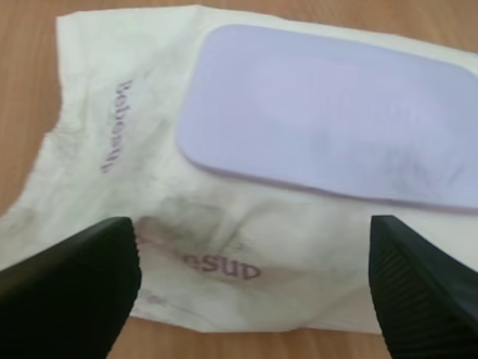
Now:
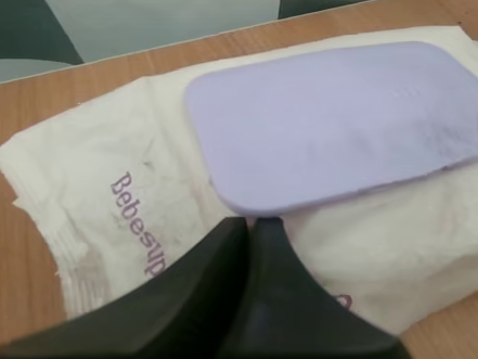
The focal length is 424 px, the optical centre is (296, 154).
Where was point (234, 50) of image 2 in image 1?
[304, 5]
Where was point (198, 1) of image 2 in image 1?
out of view
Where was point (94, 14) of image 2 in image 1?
out of view
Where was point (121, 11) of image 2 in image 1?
out of view
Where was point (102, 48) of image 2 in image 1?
out of view
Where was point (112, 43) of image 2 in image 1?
out of view
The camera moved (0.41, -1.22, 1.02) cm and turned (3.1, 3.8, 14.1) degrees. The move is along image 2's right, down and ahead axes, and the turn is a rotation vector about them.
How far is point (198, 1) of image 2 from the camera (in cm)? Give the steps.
Match in image 1: out of view, so can't triangulate
Depth: about 26.2 cm
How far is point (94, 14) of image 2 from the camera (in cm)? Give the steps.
Match in image 1: out of view, so can't triangulate
Depth: about 24.8 cm
